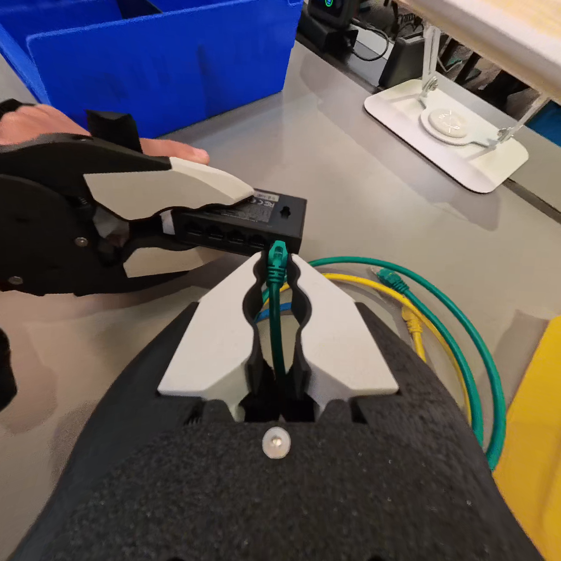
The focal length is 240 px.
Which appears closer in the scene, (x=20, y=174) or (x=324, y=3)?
(x=20, y=174)

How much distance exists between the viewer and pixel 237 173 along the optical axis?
0.273m

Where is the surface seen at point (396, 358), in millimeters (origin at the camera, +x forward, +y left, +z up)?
(72, -36, -24)

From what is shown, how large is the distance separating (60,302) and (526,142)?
2.116ft

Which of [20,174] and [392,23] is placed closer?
[20,174]

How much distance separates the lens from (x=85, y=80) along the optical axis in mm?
195

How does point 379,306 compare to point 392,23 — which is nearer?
point 379,306

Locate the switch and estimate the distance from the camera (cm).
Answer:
[258, 218], 15.5 cm

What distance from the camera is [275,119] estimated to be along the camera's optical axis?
32.3 cm

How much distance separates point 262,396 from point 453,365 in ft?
0.558

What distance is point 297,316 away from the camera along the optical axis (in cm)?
11.6

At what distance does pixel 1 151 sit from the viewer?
0.098 metres

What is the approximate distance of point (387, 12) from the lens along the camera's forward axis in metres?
2.162

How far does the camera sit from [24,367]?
168mm

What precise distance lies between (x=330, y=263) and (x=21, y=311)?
0.262 meters

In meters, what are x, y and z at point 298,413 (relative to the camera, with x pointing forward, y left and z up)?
(0.173, -0.013, -0.097)

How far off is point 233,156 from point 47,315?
239mm

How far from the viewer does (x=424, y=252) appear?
0.259 metres

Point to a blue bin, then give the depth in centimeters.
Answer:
(166, 60), 22.3 centimeters

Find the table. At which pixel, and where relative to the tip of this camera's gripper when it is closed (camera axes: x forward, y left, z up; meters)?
[349, 182], offset (0.138, -0.086, 0.106)
